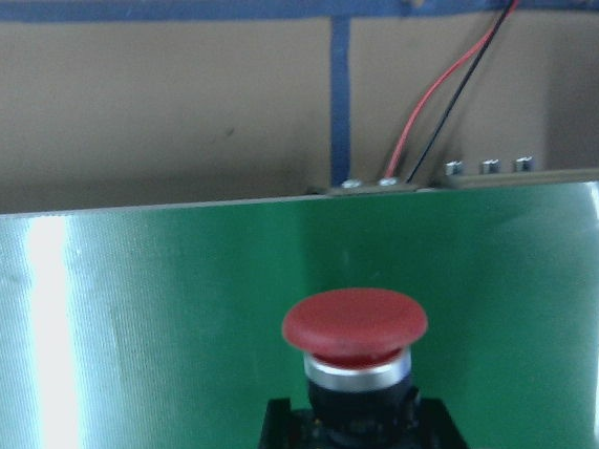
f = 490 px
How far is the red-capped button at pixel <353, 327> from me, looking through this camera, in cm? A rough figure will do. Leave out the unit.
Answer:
14
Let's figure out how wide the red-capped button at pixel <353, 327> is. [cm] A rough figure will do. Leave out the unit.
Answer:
4
